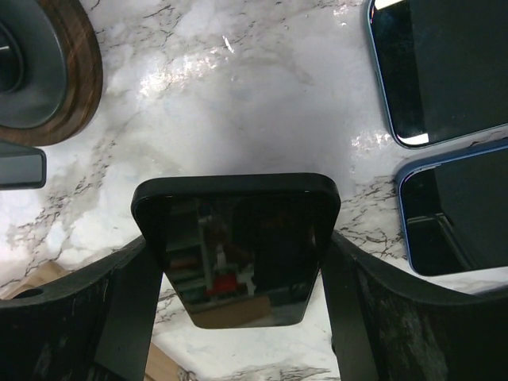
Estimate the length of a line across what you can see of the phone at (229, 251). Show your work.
Physical size ~ 7.0 cm
Edge pixels: (154, 254), (326, 248)
Size in pixels = sqrt((326 - 154)**2 + (254 - 248)**2) = 172 px
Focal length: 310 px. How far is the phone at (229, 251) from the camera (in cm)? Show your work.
Depth = focal length * physical size / size in pixels = 310 * 7.0 / 172 = 12.6 cm
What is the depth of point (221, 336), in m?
0.234
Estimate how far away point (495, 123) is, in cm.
13.3
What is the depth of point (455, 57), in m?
0.123
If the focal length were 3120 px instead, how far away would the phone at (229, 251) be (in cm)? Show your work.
Depth = focal length * physical size / size in pixels = 3120 * 7.0 / 172 = 127.0 cm
